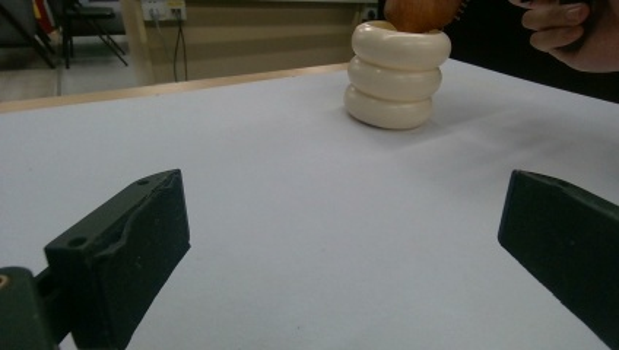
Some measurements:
Please tell me the depth of the hairbrush seen at (418, 16) as seen from the camera.
a: 2.167m
b: 0.327m
c: 0.614m
d: 1.153m
b
how far away is the cream holder from the camera in this shot
a: 0.319m
b: 0.161m
a
For my lab report, what is the width of the cream holder?
a: 0.579m
b: 0.174m
c: 0.095m
d: 0.317m
c
